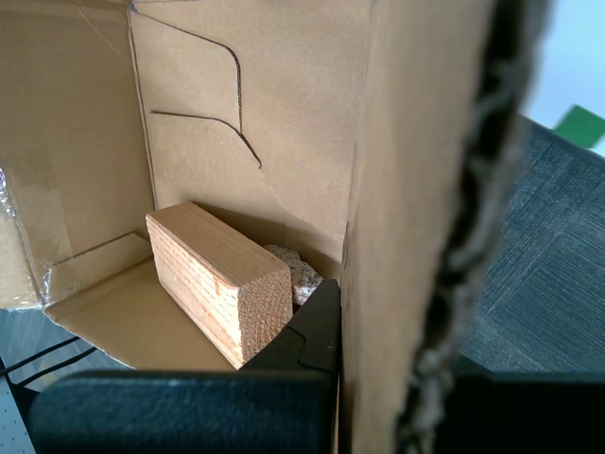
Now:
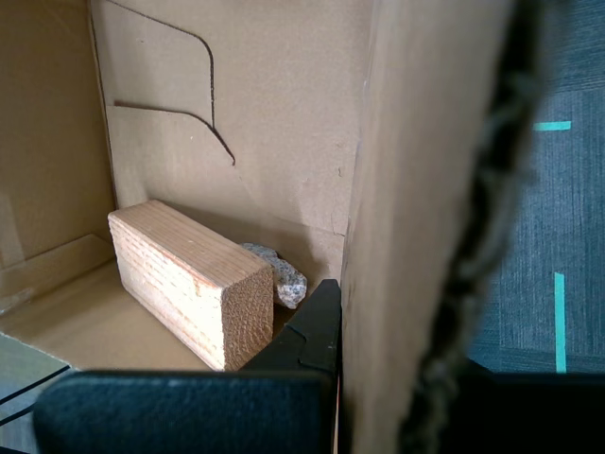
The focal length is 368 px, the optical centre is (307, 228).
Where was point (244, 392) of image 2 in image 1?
on the gripper
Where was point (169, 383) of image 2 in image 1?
on the gripper
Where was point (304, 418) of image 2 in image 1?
on the gripper
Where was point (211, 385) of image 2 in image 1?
on the gripper
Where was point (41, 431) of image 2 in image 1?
on the gripper
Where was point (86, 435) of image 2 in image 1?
on the gripper
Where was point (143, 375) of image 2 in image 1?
on the gripper
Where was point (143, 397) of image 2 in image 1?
on the gripper
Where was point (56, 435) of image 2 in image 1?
on the gripper
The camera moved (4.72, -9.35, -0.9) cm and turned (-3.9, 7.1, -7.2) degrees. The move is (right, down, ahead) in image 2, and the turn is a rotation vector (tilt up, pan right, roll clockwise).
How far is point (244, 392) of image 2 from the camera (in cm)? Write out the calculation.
Match in image 1: it moves with the camera, so can't triangulate
Depth ≈ 3.3 cm
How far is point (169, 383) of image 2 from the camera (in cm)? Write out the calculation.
Match in image 1: it moves with the camera, so can't triangulate
Depth ≈ 3.3 cm
